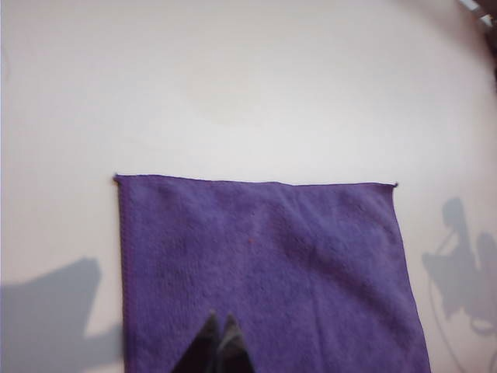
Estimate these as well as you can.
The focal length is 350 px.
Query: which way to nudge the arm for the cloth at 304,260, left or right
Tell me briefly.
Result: Looks like right.
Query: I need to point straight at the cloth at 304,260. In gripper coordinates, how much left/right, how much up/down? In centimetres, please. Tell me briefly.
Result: Go 4.8 cm right and 10.9 cm down.
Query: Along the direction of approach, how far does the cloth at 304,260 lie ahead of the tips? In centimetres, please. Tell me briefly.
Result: About 15.4 cm along the axis.
